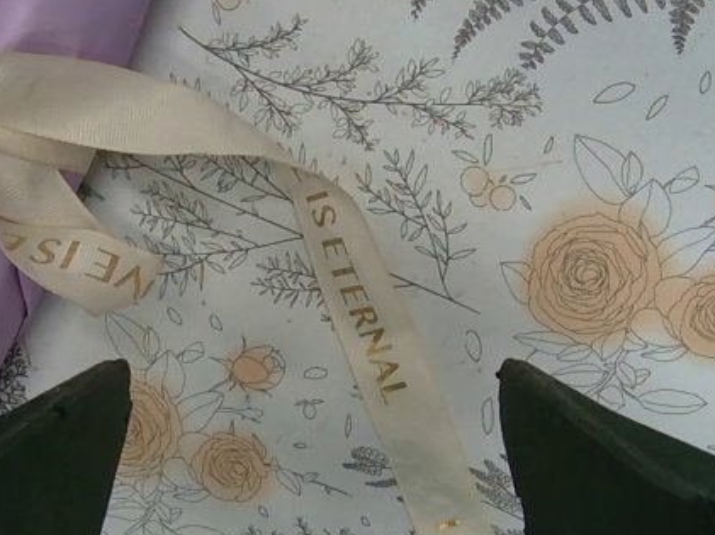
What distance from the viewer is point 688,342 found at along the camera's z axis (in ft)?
0.711

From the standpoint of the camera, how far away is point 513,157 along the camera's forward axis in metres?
0.217

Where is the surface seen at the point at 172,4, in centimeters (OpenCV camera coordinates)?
(-6.2, -8.9, 22.3)

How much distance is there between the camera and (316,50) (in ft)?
0.720

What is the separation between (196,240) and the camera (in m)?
0.231

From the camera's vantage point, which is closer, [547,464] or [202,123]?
[547,464]

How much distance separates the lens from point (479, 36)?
0.214m

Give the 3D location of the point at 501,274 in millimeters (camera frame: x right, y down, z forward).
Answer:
(47, 2, 221)

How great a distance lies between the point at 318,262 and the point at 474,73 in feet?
0.257

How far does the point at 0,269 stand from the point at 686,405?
219 mm

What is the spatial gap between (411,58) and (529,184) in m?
0.055

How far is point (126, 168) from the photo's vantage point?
0.758 ft

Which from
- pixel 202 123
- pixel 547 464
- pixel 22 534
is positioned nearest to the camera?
pixel 22 534

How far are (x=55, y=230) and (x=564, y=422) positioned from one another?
0.459 ft

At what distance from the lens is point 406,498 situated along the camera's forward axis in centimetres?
23.3

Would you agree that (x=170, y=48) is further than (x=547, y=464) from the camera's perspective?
Yes

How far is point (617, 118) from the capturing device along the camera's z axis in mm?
212

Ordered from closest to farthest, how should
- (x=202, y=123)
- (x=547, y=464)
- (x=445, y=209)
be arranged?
(x=547, y=464) → (x=202, y=123) → (x=445, y=209)

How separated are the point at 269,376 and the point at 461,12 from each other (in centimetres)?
13.6

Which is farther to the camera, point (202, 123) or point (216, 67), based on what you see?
point (216, 67)

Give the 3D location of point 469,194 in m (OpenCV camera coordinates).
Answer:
(0.036, -0.023, 0.219)

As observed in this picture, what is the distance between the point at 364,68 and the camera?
0.718 feet

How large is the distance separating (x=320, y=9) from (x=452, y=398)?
13.6 cm
